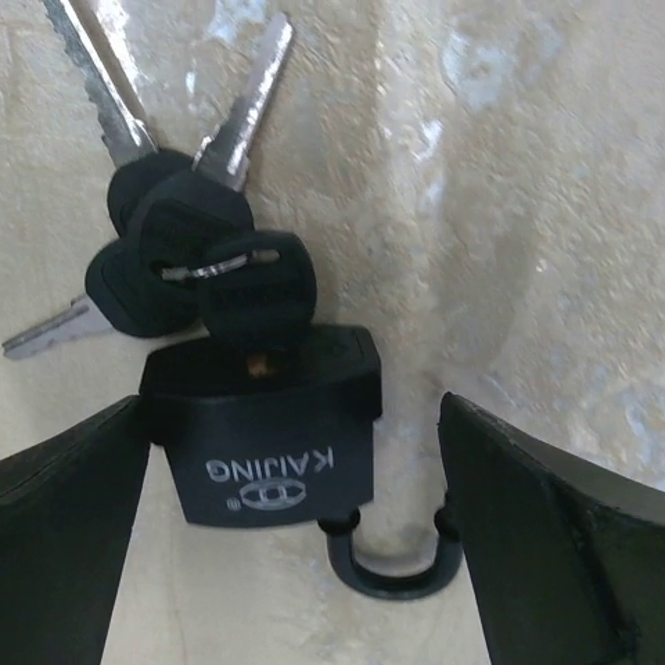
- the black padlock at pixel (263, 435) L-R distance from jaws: left 0.6 cm
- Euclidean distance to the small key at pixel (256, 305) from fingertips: 3.9 cm
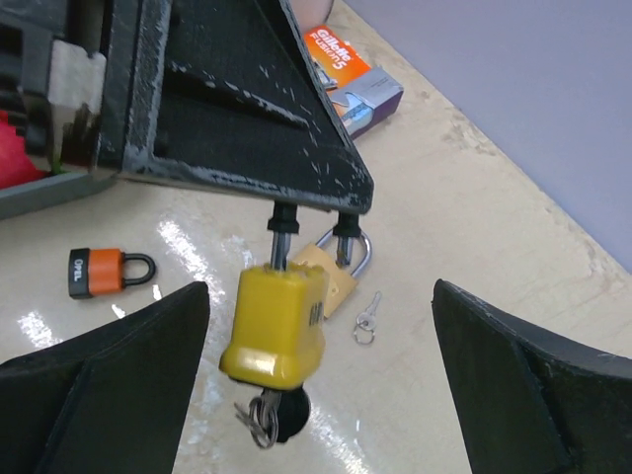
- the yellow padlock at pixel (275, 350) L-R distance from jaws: left 1.2 cm
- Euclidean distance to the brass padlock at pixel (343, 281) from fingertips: 24.6 cm
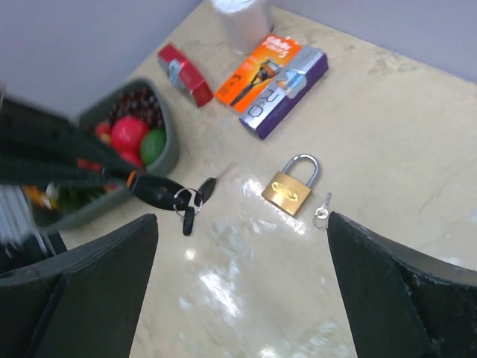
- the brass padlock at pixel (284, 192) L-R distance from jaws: right 6.4 cm
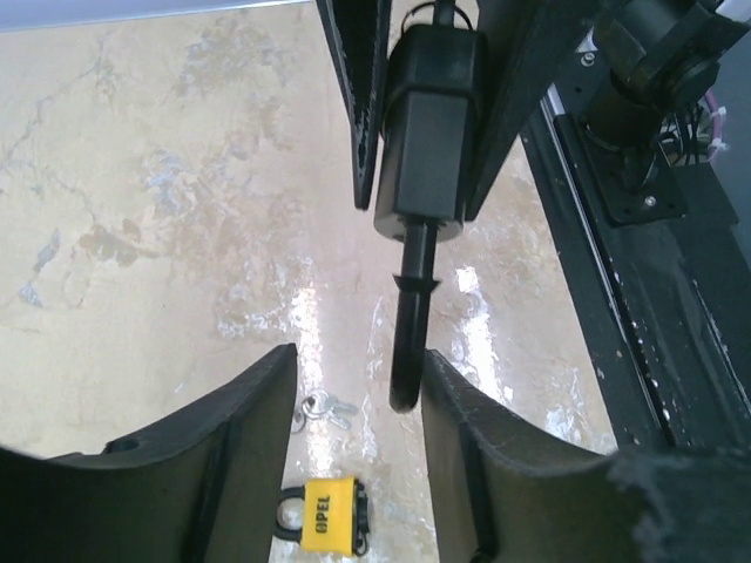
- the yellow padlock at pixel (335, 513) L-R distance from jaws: left 2.3 cm
